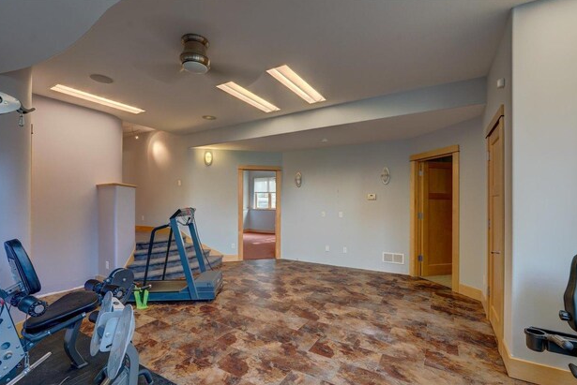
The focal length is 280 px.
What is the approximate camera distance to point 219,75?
2925 mm

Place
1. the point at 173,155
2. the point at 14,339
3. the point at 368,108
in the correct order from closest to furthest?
the point at 14,339
the point at 368,108
the point at 173,155

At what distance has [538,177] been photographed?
2.07m

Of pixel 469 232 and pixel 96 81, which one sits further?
pixel 469 232

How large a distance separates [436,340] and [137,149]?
772cm

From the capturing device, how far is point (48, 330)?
195 cm

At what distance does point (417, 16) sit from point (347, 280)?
389 cm

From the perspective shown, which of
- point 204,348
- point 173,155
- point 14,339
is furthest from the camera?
point 173,155

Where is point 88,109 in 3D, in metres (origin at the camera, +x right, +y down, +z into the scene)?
(-3.19, -1.33, 4.41)

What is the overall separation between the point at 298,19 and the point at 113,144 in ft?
13.5

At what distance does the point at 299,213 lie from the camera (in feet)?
20.8

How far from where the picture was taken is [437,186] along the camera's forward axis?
5.16 metres

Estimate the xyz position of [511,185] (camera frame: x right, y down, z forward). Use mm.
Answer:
(1725, -57, 2163)

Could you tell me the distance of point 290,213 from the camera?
645 centimetres

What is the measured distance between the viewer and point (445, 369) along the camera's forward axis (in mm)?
2268

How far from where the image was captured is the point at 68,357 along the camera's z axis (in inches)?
89.7

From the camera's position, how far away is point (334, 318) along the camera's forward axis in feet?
10.6

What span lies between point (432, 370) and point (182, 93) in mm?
4037

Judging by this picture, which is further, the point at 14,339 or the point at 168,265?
the point at 168,265

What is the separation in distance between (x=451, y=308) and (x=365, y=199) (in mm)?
2500

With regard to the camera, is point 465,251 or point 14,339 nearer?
point 14,339

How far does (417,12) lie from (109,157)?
4.90m

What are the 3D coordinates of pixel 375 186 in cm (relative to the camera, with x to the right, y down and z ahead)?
(172, -11, 549)
